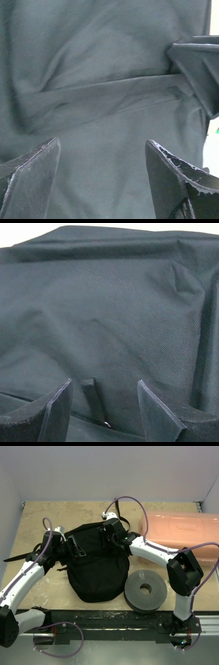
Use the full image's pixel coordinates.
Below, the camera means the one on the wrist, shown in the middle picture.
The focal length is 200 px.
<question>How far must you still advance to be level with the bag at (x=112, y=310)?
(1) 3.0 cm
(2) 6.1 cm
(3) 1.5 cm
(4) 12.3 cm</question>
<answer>2</answer>
